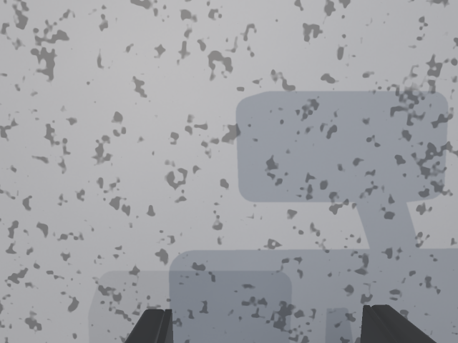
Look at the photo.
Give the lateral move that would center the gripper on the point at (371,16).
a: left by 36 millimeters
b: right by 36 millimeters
b
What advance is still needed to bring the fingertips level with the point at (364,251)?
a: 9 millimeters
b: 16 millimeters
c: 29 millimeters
c
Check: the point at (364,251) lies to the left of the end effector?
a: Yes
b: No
b
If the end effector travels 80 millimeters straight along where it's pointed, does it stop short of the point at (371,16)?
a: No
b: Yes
a
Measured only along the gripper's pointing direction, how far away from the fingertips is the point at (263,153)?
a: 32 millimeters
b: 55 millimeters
a
